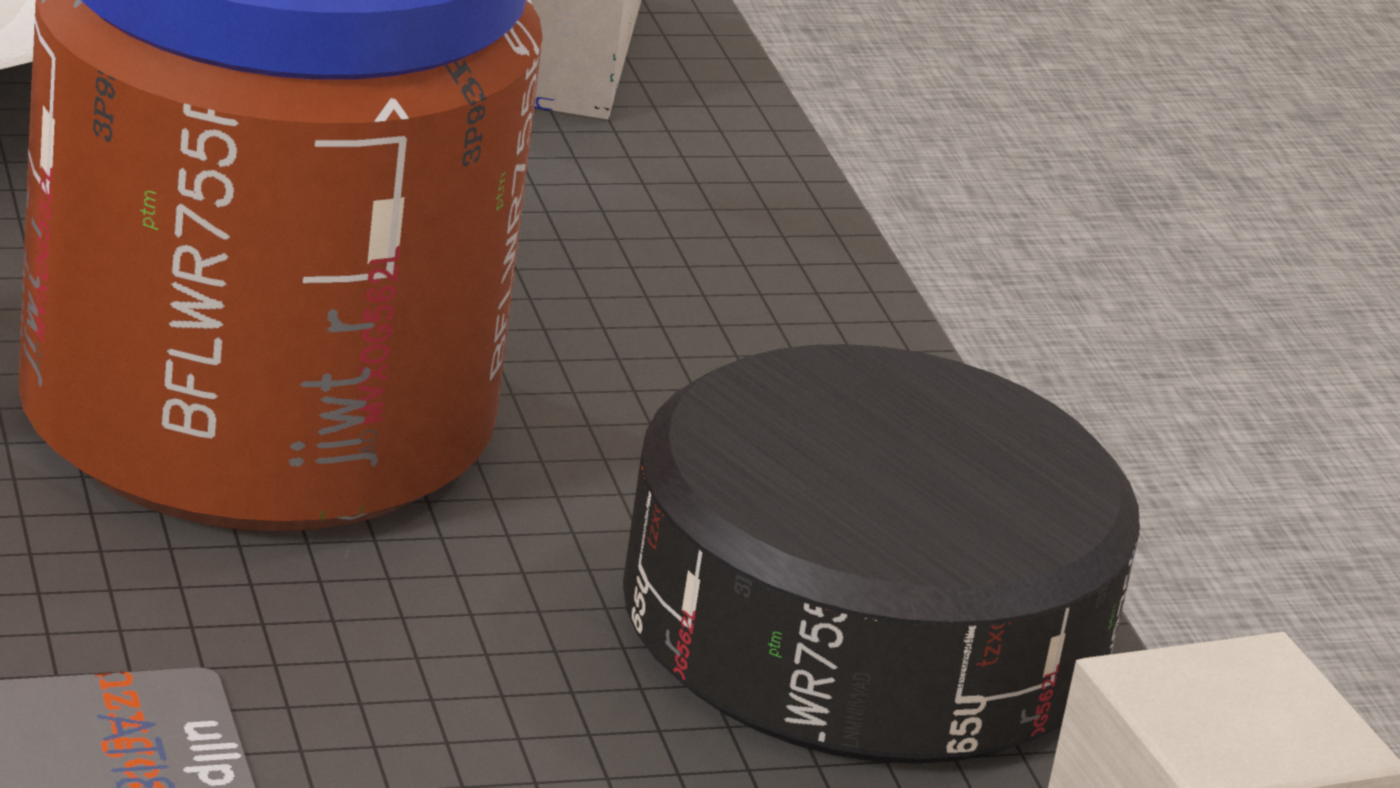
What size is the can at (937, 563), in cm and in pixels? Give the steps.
True size ≈ 8.3 cm
Opposite edges: (632, 516), (1125, 592)
Apparent size = √((1125 − 632)² + (592 − 516)²) = 499 px
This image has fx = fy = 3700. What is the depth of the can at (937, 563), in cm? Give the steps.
Depth = focal length × true size ÷ apparent size = 3700 × 8.3 ÷ 499 = 61.5 cm
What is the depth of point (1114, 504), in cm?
62.0
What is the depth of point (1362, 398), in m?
2.49
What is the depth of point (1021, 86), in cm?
285.1
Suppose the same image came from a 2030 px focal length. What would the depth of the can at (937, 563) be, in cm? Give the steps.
Depth = focal length × true size ÷ apparent size = 2030 × 8.3 ÷ 499 = 33.8 cm
